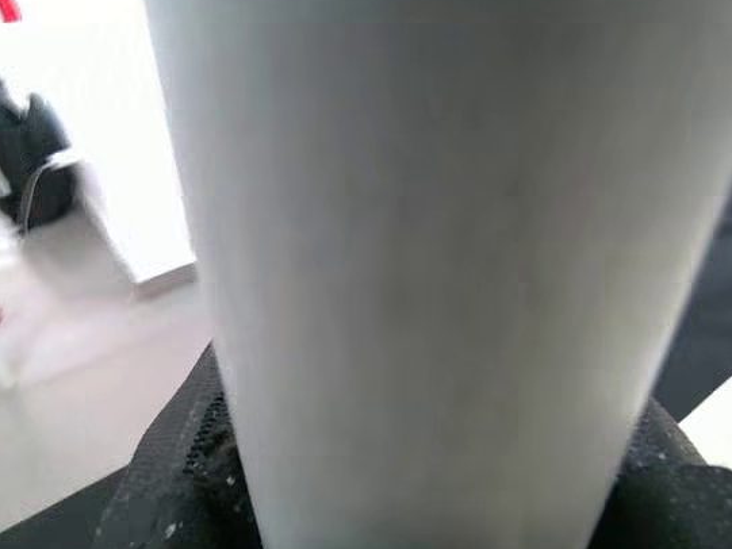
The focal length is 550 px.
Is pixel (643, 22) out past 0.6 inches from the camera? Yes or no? yes
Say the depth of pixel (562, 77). 1.6 inches
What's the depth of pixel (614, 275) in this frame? 1.9 inches
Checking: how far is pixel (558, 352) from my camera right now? 2.0 inches
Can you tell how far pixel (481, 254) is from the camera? 1.8 inches
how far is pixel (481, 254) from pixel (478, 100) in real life 0.5 inches
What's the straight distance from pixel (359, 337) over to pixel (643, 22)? 1.3 inches
